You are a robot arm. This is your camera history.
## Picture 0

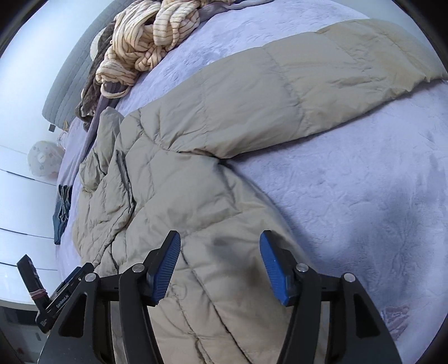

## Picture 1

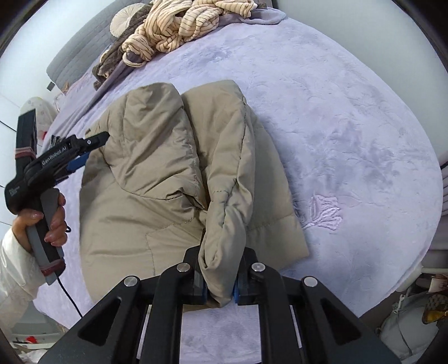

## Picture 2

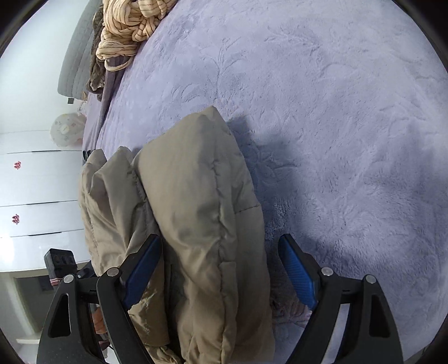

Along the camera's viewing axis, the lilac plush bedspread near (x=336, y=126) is 10 cm out.
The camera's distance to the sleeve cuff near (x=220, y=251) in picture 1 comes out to 8 cm.
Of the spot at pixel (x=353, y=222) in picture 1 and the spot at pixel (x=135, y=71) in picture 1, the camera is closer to the spot at pixel (x=353, y=222) in picture 1.
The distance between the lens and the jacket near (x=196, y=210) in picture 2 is 9 cm.
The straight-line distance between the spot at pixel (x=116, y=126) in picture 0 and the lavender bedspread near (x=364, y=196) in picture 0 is 42 cm.
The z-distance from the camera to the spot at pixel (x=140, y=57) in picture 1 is 50 cm.
